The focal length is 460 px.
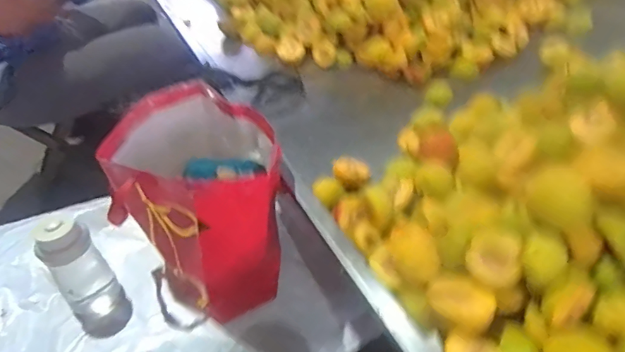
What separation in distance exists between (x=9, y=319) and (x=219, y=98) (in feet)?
1.539

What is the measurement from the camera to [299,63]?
1.055 m

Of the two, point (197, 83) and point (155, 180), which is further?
point (197, 83)

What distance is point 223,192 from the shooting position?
59.0 centimetres

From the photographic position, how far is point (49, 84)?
3.294ft

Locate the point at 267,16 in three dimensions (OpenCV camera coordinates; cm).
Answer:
(-11.3, -39.5, 115.0)

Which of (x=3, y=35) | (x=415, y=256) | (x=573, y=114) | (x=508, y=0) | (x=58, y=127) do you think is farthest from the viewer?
(x=58, y=127)

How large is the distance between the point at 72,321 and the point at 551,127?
0.764 meters

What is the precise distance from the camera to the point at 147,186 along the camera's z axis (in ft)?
2.077

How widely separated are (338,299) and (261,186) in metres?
0.285

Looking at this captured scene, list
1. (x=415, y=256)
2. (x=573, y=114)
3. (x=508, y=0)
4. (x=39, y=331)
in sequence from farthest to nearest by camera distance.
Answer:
(x=508, y=0), (x=39, y=331), (x=573, y=114), (x=415, y=256)

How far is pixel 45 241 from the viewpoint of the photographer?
63.5 centimetres

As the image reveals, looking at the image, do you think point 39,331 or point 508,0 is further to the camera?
point 508,0

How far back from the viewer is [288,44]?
1.059 meters

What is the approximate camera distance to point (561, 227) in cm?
51.4

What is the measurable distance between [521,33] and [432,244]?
752 mm

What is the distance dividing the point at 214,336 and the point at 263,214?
21.6 centimetres

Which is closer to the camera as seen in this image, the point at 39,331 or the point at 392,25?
the point at 39,331

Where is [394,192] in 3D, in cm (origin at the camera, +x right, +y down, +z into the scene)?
(12.3, 2.5, 69.3)

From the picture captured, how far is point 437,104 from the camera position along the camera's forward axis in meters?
0.906

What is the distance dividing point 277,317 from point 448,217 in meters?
0.319

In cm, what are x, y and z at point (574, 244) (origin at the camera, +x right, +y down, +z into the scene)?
(28.8, 7.5, 50.9)

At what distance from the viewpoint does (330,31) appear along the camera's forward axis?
41.71 inches
